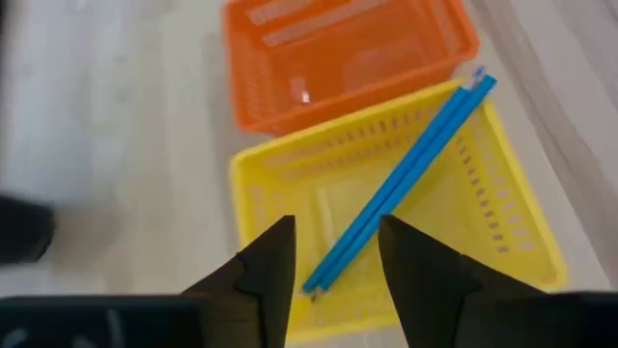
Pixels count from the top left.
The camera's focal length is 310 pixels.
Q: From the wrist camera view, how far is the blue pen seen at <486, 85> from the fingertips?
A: 4.7 inches.
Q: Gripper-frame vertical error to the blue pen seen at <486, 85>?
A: 1.8 inches up.
